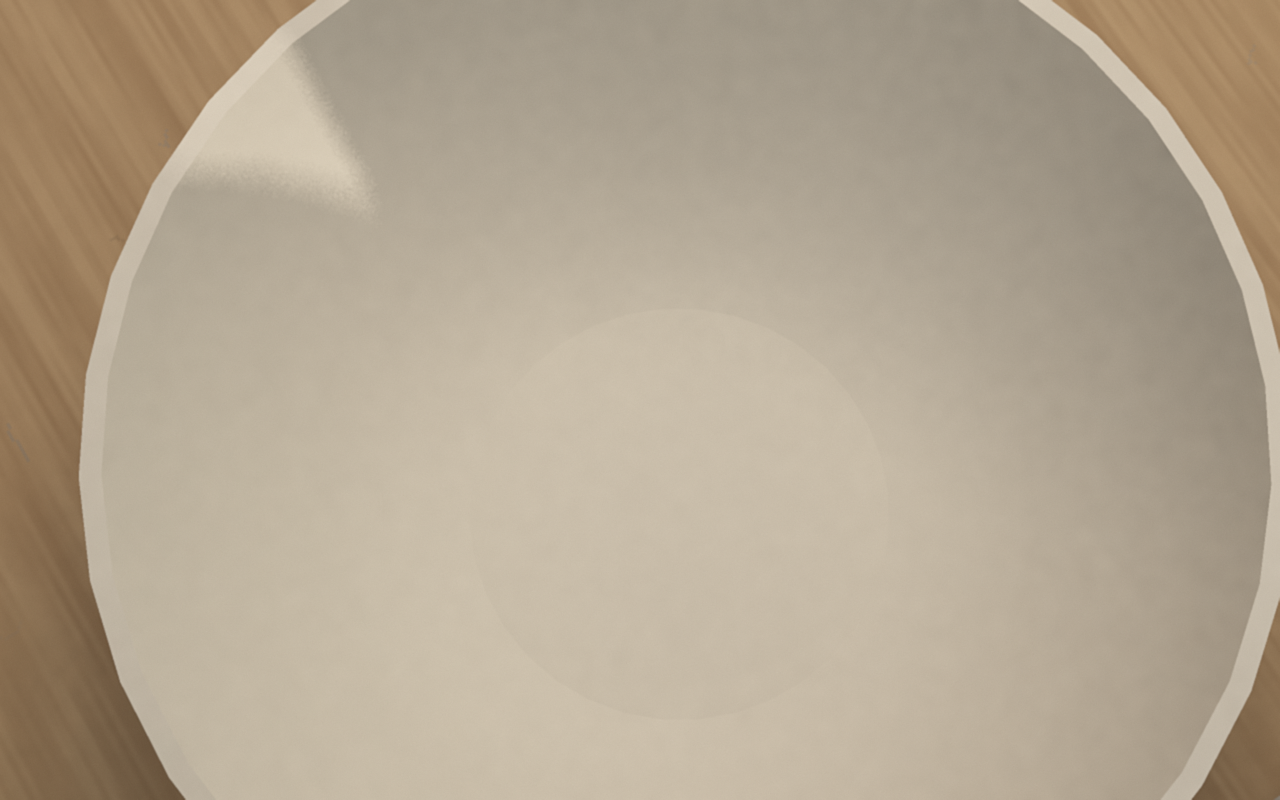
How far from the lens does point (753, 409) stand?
35.8cm

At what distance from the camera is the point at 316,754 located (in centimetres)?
32.1

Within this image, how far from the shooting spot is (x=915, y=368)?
358 mm

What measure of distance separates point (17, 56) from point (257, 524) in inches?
3.92

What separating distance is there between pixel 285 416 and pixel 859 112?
99 mm

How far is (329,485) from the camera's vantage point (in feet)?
1.133

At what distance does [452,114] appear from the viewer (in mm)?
345

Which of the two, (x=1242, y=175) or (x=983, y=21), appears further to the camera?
(x=1242, y=175)

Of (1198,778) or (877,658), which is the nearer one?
(1198,778)

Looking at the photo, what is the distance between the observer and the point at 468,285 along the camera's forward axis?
0.358 meters

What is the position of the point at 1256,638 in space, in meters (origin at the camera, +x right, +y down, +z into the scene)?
(0.081, 0.031, 0.296)

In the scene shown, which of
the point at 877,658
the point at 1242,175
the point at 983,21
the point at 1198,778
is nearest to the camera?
the point at 1198,778

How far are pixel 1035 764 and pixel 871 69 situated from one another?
106mm

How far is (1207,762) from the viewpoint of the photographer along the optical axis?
292 mm

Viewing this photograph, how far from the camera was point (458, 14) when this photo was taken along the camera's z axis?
0.333 m

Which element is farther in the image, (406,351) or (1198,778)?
(406,351)

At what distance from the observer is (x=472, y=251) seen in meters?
0.356

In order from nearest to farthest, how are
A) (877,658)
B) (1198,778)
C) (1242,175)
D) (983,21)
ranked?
1. (1198,778)
2. (983,21)
3. (877,658)
4. (1242,175)

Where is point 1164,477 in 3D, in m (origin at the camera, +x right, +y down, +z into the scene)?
(0.076, 0.011, 0.326)

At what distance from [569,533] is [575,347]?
0.099ft

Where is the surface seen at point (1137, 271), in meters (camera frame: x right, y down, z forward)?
(0.072, -0.019, 0.328)

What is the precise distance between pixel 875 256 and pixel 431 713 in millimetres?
99

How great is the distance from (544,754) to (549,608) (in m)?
0.023
